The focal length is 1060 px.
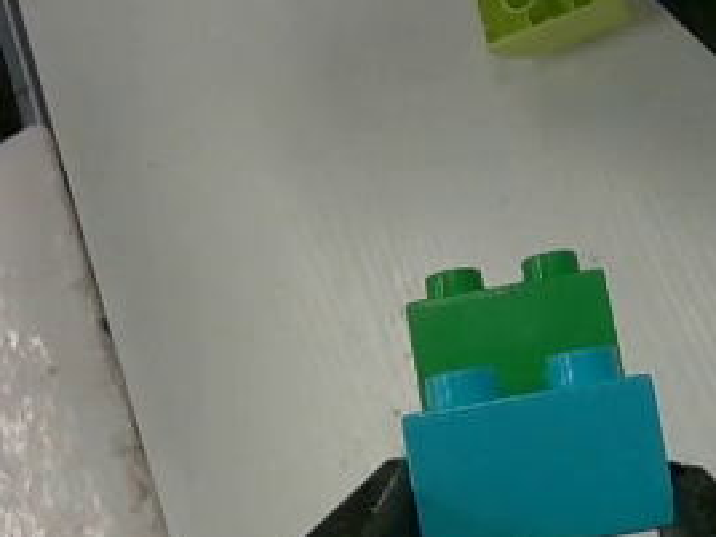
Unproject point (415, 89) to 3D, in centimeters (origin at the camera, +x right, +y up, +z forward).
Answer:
(2.2, 6.5, 39.3)

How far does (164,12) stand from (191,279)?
11.5 centimetres

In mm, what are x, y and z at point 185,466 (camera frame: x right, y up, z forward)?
(-64, -76, 415)

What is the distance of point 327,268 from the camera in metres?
0.398

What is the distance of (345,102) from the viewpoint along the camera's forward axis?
16.03 inches

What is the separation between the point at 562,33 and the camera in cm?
35.3

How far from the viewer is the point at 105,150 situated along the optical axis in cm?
46.3

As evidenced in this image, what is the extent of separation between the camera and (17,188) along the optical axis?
1.587ft

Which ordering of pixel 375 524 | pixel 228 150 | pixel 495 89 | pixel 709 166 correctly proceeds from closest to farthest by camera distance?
pixel 375 524 < pixel 709 166 < pixel 495 89 < pixel 228 150

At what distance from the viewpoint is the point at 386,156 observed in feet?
1.293

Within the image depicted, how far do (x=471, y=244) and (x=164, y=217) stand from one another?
13.6cm

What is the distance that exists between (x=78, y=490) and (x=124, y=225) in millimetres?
108

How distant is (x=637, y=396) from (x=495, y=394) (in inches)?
0.82

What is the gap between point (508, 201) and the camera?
0.366 m

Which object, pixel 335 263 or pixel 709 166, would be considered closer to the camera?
pixel 709 166

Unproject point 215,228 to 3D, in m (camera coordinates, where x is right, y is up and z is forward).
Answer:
(-0.054, 0.015, 0.428)

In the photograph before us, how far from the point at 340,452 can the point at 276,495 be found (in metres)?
0.031

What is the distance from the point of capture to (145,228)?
1.461 feet

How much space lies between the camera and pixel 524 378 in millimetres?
147

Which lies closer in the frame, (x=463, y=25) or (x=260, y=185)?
(x=463, y=25)

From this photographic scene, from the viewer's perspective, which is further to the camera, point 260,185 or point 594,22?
point 260,185

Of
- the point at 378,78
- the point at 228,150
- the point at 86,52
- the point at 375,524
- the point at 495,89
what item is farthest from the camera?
the point at 86,52

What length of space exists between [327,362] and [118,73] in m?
0.163
